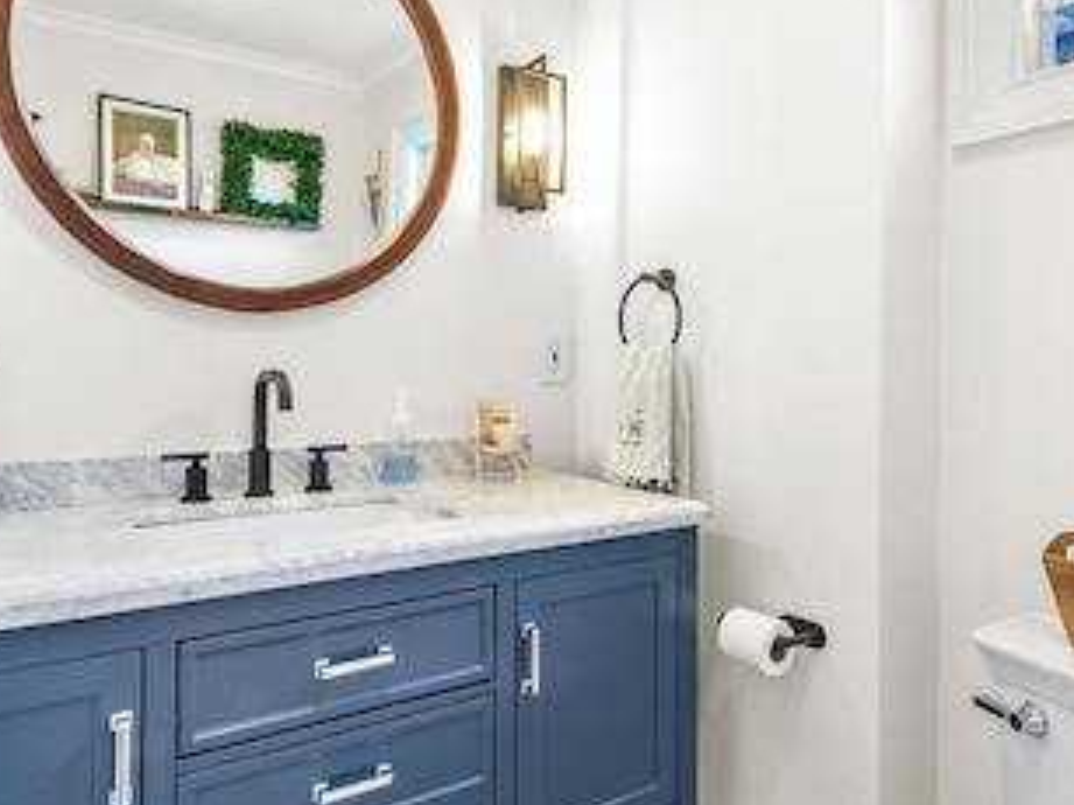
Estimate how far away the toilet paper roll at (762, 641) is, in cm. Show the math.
Edge pixels: (716, 626), (796, 654)
Real size ≈ 15.4 cm
Apparent size = √((796 − 716)² + (654 − 626)²) = 85 px
Focal length ≈ 830 px
Depth = focal length × real size ÷ apparent size = 830 × 15.4 ÷ 85 = 150.4 cm
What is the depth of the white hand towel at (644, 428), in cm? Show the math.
Edge pixels: (656, 343), (647, 489)
Real size ≈ 31.5 cm
Apparent size = √((656 − 647)² + (489 − 343)²) = 146 px
Depth = focal length × real size ÷ apparent size = 830 × 31.5 ÷ 146 = 179.1 cm
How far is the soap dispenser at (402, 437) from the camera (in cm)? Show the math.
Edge pixels: (399, 389), (399, 486)
Real size ≈ 21.6 cm
Apparent size = 486 − 389 = 97 px
Depth = focal length × real size ÷ apparent size = 830 × 21.6 ÷ 97 = 184.8 cm
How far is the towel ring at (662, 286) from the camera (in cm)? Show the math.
Edge pixels: (669, 267), (669, 345)
Real size ≈ 17.3 cm
Apparent size = 345 − 267 = 78 px
Depth = focal length × real size ÷ apparent size = 830 × 17.3 ÷ 78 = 184.1 cm
